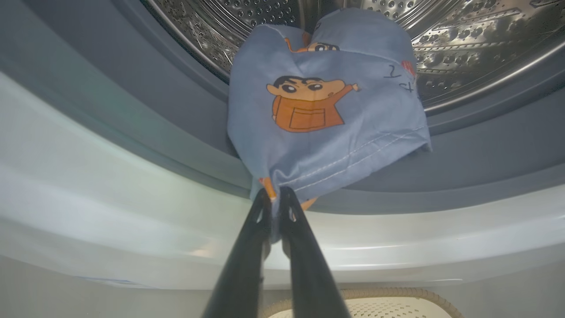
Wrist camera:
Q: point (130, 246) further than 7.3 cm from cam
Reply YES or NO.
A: YES
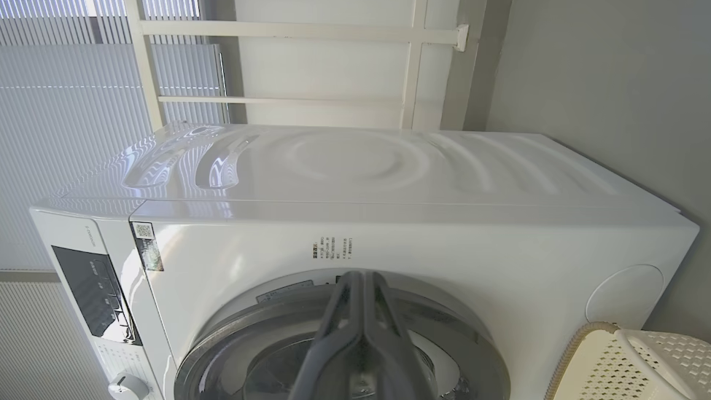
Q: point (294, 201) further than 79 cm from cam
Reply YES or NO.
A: NO
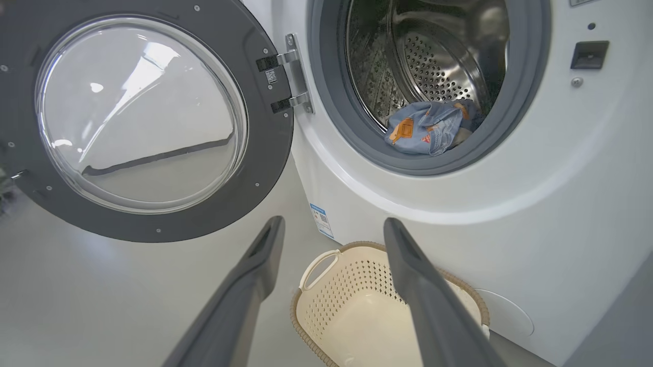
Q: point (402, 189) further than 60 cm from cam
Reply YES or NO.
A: NO
